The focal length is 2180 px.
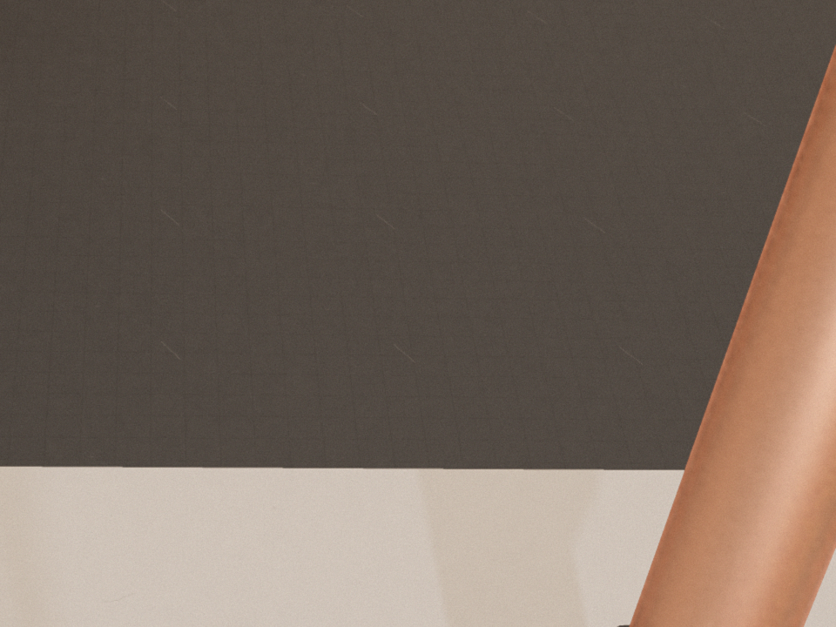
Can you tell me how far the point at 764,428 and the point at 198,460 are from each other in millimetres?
1521

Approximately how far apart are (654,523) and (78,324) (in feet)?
4.41

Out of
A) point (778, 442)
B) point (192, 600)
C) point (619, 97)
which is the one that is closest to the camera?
point (778, 442)

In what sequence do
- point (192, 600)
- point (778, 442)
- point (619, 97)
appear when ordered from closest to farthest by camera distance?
point (778, 442) → point (192, 600) → point (619, 97)

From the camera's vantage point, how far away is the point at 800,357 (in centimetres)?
54.5

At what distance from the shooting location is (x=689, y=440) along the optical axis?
213.5cm

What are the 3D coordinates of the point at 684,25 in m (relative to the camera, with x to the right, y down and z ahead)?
(0.344, -0.372, 2.814)

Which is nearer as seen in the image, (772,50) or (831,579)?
(831,579)

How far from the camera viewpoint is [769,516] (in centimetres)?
56.7

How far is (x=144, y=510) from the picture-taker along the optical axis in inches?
35.73

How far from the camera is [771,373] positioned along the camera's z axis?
1.812ft

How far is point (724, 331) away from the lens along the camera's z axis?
228.5 centimetres

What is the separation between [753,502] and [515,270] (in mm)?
1776

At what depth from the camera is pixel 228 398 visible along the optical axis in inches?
83.60

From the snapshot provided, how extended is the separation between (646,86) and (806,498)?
2.15 m

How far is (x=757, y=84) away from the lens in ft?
8.88

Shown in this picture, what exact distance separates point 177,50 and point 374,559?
182.1 cm

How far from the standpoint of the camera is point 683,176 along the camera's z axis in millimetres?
2522

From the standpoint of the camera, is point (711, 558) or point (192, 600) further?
point (192, 600)

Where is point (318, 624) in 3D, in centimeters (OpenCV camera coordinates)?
(-4.0, 12.3, 86.3)

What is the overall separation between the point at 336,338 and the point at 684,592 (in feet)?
5.37

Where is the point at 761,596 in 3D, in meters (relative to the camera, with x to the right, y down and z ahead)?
(0.092, 0.076, 0.580)

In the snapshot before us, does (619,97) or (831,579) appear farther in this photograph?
(619,97)
